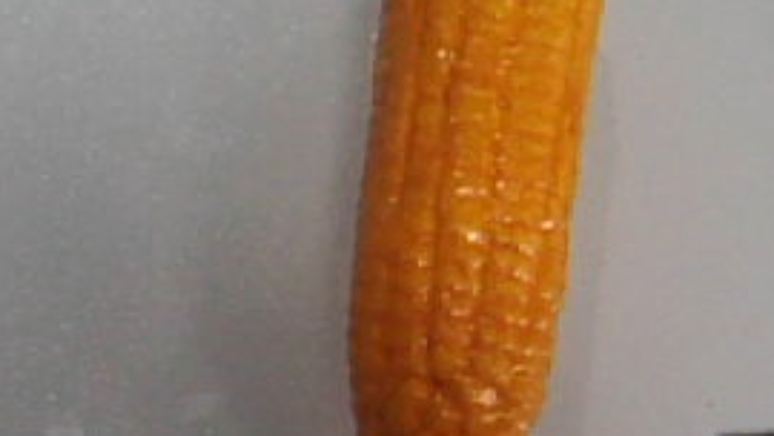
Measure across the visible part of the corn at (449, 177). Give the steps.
Physical size ≈ 3.8 cm
Opposite edges: (367, 167), (574, 194)
Apparent size = √((574 − 367)² + (194 − 167)²) = 209 px
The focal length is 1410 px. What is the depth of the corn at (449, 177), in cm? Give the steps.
Depth = focal length × physical size ÷ apparent size = 1410 × 3.8 ÷ 209 = 25.6 cm
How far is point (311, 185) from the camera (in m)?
0.290
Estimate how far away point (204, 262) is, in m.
0.282
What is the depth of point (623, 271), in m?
0.288
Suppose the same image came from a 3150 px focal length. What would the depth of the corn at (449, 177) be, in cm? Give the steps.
Depth = focal length × physical size ÷ apparent size = 3150 × 3.8 ÷ 209 = 57.3 cm
